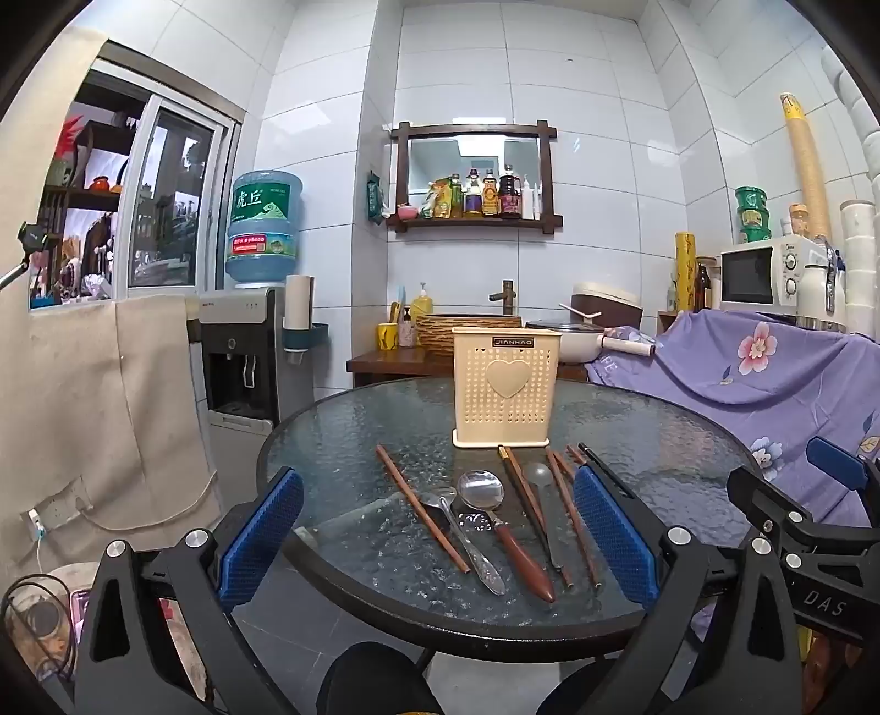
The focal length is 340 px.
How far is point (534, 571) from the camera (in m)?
0.20
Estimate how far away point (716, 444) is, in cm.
39.4
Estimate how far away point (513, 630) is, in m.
0.16
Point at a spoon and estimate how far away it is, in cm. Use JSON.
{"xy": [441, 498], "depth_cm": 29.9}
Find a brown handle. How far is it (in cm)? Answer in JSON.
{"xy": [533, 574], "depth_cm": 20.3}
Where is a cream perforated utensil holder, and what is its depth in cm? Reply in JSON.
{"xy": [505, 368], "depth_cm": 42.1}
